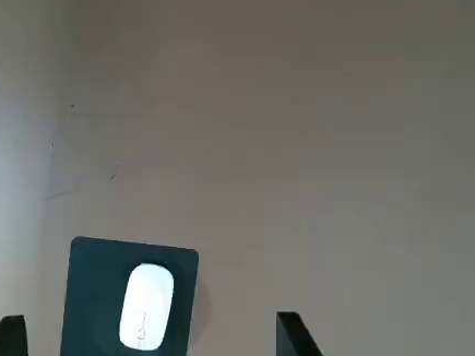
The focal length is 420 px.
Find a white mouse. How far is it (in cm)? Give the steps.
Position in the image: (151, 281)
Edges: (137, 348), (155, 265)
Size in pixels = sqrt((155 - 137)^2 + (348 - 265)^2) = 85 px
Physical size ≈ 10.8 cm
Distance = focal length * physical size / size in pixels = 420 * 10.8 / 85 = 53.4 cm
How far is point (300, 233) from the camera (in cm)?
54.3
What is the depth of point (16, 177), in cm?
53.0
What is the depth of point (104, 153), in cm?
53.0
